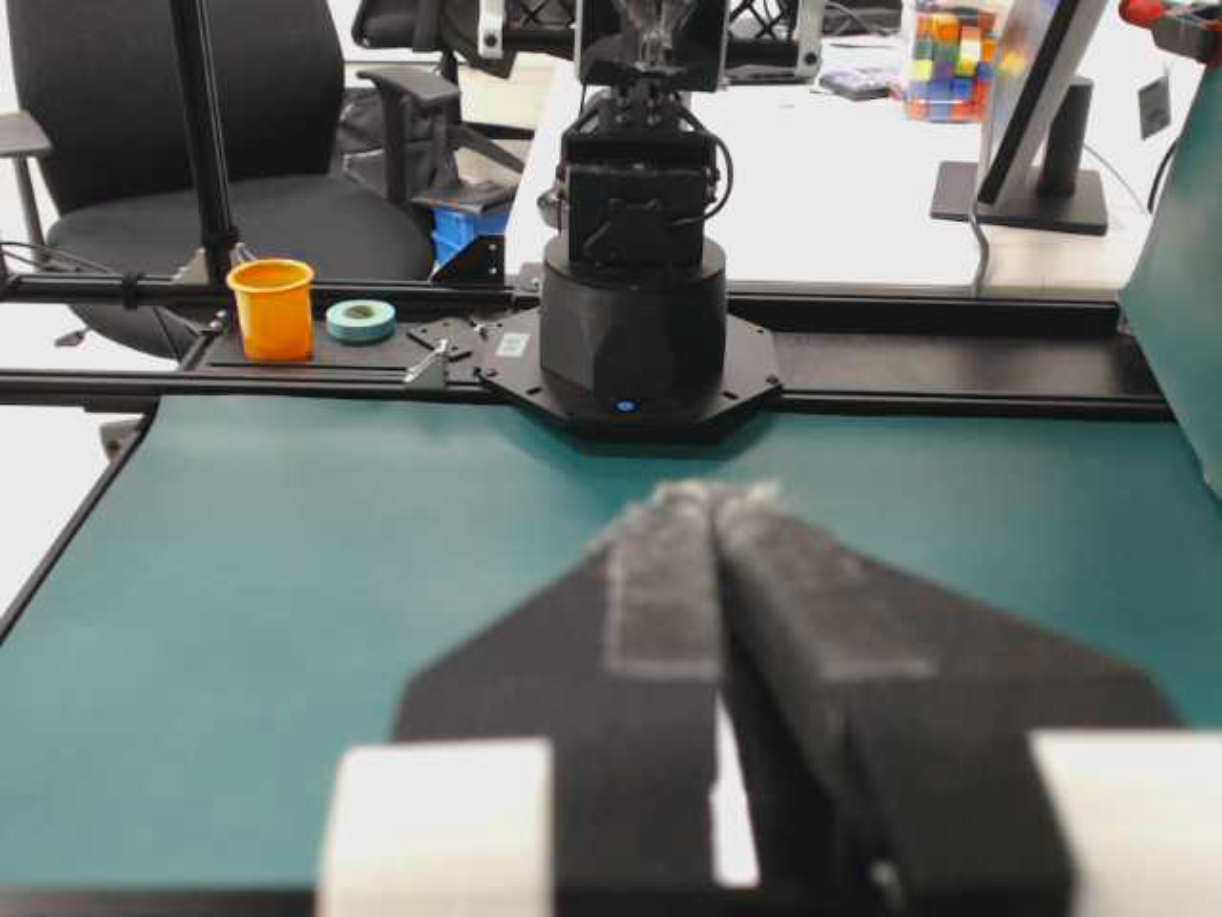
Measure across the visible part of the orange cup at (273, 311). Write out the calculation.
Real size ~ 4.8 cm
Edges: (237, 311), (312, 311)
Apparent size = 312 - 237 = 75 px
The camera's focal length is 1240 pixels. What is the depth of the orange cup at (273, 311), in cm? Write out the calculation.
Distance from the camera = focal length * real size / apparent size = 1240 * 4.8 / 75 = 79.4 cm
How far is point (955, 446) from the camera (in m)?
0.78
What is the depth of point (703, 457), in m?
0.76
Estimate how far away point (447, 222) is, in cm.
241.4
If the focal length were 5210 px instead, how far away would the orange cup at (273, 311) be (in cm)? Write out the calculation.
Distance from the camera = focal length * real size / apparent size = 5210 * 4.8 / 75 = 333.4 cm
